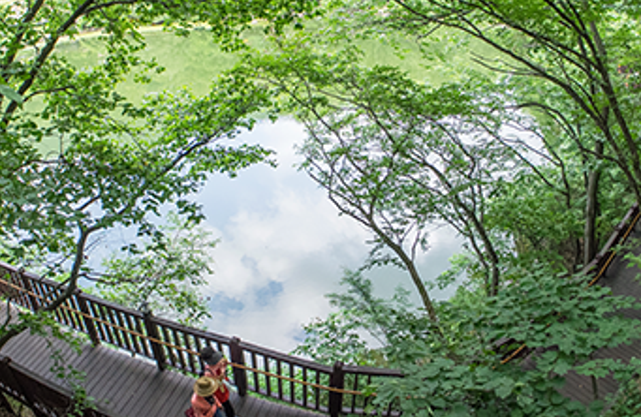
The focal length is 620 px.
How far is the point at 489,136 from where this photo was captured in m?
10.9

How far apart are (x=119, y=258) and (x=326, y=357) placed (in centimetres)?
490

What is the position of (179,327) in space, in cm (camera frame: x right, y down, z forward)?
(-179, 152, 787)

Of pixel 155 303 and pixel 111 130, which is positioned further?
pixel 155 303

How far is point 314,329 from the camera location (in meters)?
10.3

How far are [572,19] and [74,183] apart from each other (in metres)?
5.20

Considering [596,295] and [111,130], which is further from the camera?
[111,130]

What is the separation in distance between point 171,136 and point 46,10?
1.73 meters

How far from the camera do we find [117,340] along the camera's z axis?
8.68 metres

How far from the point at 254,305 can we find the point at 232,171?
10177 mm

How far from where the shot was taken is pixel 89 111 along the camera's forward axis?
5.63 m

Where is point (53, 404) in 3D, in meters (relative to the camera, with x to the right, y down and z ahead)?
(-3.20, 2.35, 7.36)

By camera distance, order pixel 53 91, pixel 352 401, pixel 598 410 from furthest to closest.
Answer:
1. pixel 352 401
2. pixel 53 91
3. pixel 598 410

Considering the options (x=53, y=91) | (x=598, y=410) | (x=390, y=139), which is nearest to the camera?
(x=598, y=410)

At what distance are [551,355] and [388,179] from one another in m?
6.43

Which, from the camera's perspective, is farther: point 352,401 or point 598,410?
point 352,401

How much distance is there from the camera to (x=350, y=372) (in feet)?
23.5

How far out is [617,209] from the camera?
11.7 m

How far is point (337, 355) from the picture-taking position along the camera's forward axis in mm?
9862

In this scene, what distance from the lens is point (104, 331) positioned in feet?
28.9

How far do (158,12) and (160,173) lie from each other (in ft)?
5.59

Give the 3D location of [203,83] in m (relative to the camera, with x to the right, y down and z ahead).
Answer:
(-4.40, -4.70, 23.43)

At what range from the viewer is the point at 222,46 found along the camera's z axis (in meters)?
6.83
